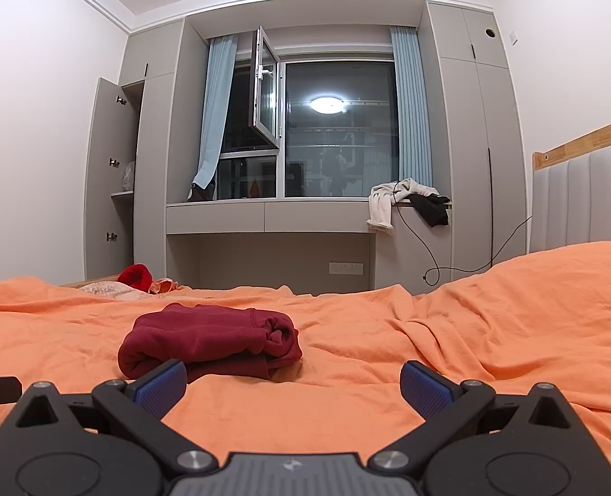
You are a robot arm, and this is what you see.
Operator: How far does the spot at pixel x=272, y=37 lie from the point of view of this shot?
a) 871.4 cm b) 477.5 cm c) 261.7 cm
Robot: c
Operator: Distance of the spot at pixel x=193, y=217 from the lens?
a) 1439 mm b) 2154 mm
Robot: b
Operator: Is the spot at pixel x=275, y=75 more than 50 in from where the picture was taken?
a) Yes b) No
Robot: a
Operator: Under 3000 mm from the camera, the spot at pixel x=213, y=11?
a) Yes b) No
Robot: a
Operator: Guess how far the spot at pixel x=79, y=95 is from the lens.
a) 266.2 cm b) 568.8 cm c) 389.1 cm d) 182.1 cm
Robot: d
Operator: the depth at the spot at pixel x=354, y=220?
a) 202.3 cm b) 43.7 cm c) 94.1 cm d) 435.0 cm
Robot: a
